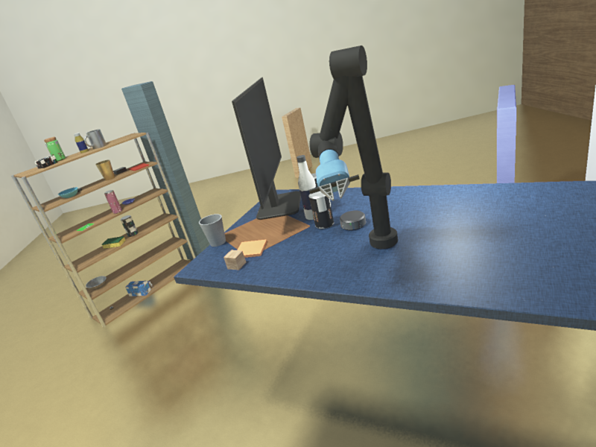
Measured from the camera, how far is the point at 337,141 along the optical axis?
101.4 cm

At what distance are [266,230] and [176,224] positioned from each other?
149.6 cm

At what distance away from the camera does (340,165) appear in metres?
0.90

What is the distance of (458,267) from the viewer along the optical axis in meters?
1.01

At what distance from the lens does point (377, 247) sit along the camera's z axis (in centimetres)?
116.3

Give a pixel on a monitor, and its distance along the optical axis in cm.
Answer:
(263, 151), 144.8 cm

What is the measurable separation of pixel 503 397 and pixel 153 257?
2075 mm

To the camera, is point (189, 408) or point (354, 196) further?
point (189, 408)

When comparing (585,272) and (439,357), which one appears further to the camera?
(439,357)

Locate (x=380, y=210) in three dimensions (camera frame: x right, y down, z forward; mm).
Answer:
(233, -37, 1121)

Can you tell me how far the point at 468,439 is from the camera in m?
1.30

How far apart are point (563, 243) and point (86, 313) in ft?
8.40

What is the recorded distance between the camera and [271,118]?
1720 mm

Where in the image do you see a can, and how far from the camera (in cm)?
[352,220], 129.2 cm

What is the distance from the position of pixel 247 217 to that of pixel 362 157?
0.68 meters

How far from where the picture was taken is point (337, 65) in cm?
88.3

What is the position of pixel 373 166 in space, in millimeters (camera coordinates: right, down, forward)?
(200, -150, 1048)

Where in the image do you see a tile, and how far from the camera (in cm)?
(252, 248), 131.6 cm

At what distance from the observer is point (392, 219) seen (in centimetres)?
131.4

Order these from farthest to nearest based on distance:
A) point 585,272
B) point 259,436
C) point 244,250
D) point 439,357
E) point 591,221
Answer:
point 439,357 > point 259,436 > point 244,250 > point 591,221 > point 585,272
